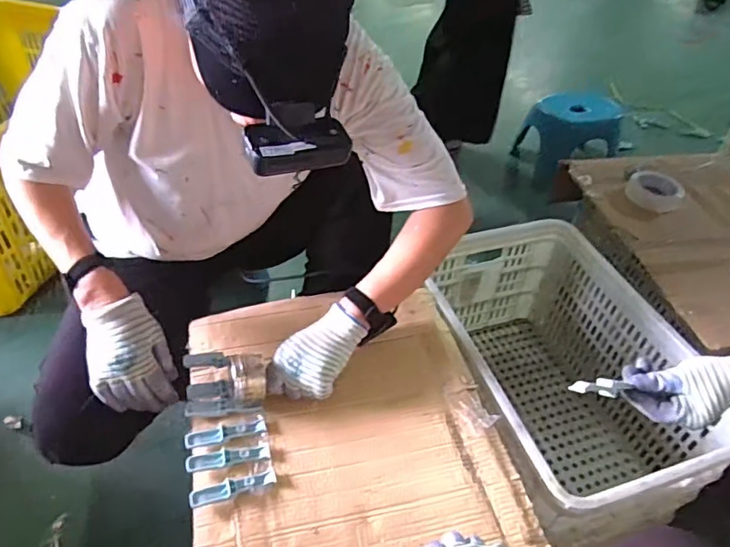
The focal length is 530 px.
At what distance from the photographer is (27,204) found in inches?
28.42

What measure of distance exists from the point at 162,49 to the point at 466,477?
63.3 centimetres

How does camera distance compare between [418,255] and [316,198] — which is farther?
[316,198]

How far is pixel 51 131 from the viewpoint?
689mm

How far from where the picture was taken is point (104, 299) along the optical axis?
0.696 meters

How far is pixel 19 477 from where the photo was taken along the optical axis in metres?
0.991

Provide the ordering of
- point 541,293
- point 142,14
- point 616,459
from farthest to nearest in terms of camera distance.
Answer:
point 541,293, point 616,459, point 142,14

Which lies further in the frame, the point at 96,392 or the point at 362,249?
the point at 362,249

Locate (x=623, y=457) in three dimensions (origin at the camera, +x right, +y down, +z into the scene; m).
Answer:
(0.490, 0.350, 1.000)

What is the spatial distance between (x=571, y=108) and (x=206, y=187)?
1.511 meters

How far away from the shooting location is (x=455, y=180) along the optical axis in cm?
78.1

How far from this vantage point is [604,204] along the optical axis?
1.165 metres

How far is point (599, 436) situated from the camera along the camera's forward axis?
1.033 m

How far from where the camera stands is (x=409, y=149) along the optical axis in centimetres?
74.7

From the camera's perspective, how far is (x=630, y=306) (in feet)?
3.112

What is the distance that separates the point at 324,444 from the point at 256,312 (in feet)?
0.858

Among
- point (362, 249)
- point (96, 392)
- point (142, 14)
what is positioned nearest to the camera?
point (142, 14)

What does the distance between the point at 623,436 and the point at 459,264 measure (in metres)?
0.455

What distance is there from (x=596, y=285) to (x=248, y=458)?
0.722 metres

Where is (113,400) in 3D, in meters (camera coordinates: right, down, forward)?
(-0.327, 0.166, 0.687)

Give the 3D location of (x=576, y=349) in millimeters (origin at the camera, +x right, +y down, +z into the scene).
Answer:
(441, 161, 1110)

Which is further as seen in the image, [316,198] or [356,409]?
[316,198]

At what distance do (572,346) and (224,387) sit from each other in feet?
2.436
